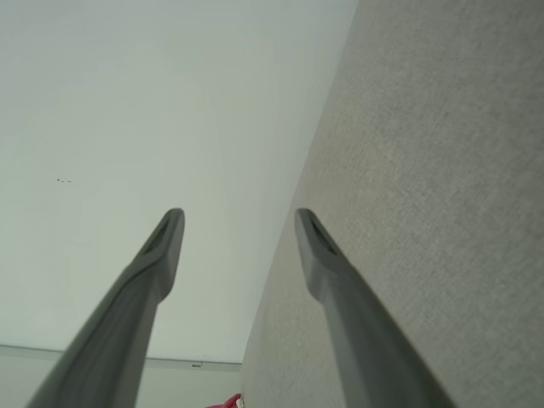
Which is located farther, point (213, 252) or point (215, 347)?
point (215, 347)

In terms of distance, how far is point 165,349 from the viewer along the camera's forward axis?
102.4 cm

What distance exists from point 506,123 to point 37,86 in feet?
2.40

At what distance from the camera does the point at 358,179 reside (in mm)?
279

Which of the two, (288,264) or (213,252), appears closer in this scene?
(288,264)

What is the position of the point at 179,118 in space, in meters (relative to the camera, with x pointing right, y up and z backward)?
(-0.201, 0.187, -0.580)

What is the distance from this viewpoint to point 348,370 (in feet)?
0.22

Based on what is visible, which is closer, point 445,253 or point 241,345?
point 445,253

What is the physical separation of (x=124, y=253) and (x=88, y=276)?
16.8 cm

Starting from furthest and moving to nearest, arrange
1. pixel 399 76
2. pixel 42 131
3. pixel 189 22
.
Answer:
1. pixel 42 131
2. pixel 189 22
3. pixel 399 76

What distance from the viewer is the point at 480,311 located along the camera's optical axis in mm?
155

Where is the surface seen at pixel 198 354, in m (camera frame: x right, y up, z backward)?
(-0.290, -0.596, -1.059)

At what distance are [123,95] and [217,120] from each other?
8.04 inches

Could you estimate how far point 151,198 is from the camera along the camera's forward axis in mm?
674

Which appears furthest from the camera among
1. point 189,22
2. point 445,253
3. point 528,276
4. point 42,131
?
point 42,131

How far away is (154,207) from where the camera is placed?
69.0 centimetres

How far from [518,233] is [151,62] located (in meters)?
0.59

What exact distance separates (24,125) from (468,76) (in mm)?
769

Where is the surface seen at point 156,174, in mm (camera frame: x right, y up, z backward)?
(-281, 72, -642)

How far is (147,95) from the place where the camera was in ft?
1.79

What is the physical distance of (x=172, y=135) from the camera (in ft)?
1.96

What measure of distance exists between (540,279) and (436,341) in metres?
0.07

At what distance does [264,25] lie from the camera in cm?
51.1
